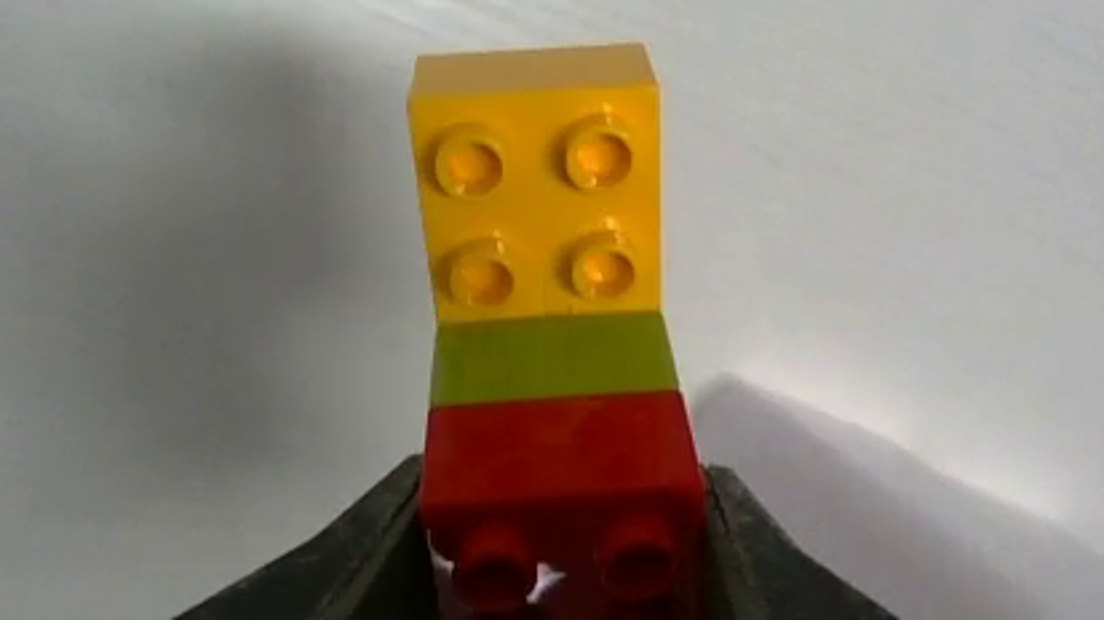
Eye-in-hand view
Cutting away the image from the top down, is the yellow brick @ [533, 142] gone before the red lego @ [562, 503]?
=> yes
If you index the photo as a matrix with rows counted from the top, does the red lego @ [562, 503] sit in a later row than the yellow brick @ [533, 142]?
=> yes
